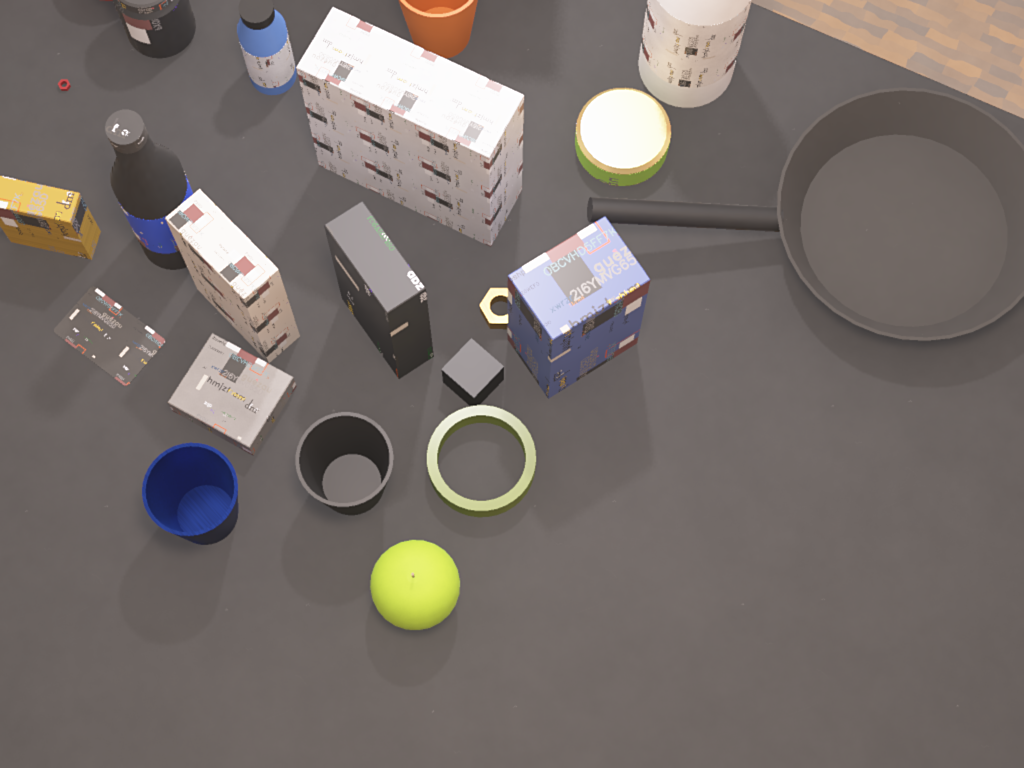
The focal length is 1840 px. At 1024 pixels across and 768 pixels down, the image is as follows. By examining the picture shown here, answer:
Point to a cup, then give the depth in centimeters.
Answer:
[345,462], 158.9 centimeters

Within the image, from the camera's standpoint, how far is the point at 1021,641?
1.548 metres

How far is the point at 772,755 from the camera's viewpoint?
59.79 inches

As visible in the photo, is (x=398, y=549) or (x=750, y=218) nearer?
(x=398, y=549)

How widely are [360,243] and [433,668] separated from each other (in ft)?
1.184

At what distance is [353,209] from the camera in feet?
4.848

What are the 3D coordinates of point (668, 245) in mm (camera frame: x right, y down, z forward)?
(140, -124, 1654)

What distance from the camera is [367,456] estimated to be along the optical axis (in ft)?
5.203

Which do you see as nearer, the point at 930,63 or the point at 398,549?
the point at 398,549

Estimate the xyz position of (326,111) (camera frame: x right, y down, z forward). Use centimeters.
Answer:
(-15.6, -22.9, 154.8)

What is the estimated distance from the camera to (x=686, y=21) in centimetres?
154.7

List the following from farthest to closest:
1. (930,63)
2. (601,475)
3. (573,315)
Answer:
1. (930,63)
2. (601,475)
3. (573,315)

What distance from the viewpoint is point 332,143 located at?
1.609 meters

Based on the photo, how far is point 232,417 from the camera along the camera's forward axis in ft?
5.169

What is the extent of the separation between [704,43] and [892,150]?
0.730 ft

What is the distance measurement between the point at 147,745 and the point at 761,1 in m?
1.370

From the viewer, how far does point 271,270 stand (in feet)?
4.822

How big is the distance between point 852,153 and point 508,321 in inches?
14.33
